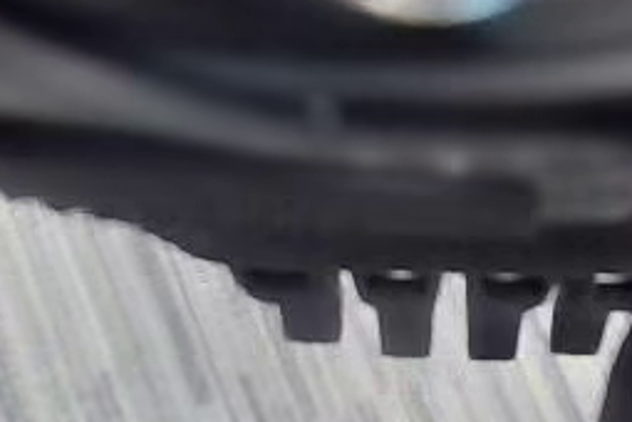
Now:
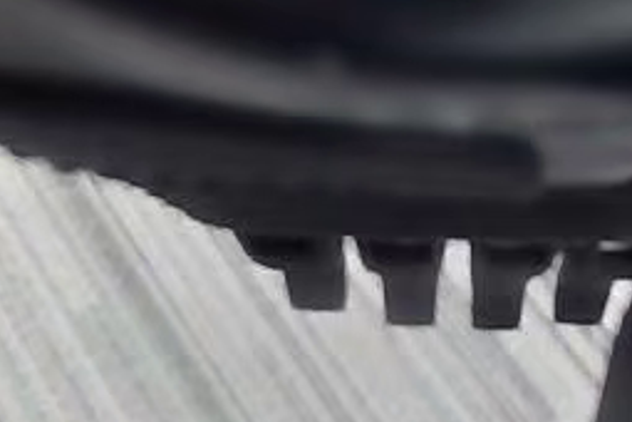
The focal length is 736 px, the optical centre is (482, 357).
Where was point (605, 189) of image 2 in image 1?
on the gripper
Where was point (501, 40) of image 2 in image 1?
moved
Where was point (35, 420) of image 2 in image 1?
out of view
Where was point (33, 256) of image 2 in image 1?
out of view
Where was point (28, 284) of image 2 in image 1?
out of view
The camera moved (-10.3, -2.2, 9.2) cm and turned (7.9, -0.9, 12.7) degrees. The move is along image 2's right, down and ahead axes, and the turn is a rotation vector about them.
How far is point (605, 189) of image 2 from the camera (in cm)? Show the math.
Match in image 1: it moves with the camera, so can't triangulate
Depth ≈ 6.3 cm
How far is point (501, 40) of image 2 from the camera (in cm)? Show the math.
Match in image 1: it moved, so can't triangulate
Depth ≈ 4.6 cm
